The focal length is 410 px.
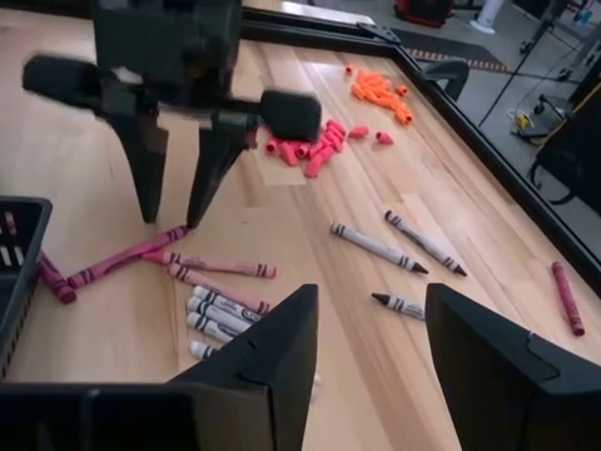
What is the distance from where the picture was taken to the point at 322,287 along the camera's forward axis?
308 millimetres

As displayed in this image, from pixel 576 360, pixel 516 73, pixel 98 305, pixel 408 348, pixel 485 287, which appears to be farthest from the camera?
pixel 516 73

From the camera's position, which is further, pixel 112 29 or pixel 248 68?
pixel 248 68

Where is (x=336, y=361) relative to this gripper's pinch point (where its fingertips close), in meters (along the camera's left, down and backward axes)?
(-0.003, 0.071, -0.160)

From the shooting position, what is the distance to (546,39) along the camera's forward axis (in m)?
3.696

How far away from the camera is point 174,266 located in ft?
0.944

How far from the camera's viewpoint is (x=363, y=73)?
0.584 m

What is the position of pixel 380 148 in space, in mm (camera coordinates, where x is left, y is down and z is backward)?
(-93, -90, -466)

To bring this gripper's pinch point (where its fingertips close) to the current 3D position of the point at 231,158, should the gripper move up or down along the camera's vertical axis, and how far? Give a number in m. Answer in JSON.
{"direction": "up", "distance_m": 0.067}

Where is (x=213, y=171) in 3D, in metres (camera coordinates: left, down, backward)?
(0.058, -0.037, -0.279)

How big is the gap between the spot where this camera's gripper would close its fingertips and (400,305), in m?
0.210

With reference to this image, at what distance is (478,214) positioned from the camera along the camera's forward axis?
16.51 inches

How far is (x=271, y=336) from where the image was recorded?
74 mm

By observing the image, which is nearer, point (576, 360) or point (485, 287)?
point (576, 360)

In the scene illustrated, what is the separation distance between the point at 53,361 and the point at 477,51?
155.83 inches

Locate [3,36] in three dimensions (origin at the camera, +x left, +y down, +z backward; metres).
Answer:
(0.307, -0.196, -0.448)

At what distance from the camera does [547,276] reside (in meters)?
0.376

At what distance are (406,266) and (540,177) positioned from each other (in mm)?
2288

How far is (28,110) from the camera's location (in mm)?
375

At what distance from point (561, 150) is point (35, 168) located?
249.8 centimetres

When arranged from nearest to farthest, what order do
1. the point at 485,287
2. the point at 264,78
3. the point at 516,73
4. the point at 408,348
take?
the point at 408,348, the point at 485,287, the point at 264,78, the point at 516,73

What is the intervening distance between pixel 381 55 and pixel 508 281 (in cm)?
45.2

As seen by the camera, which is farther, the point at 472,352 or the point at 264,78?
the point at 264,78

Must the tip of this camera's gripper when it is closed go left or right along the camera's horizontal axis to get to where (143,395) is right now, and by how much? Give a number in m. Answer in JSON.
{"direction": "left", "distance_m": 0.034}

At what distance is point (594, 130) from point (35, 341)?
2.530 metres

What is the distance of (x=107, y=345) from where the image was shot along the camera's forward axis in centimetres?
24.5

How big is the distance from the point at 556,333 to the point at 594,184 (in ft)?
7.274
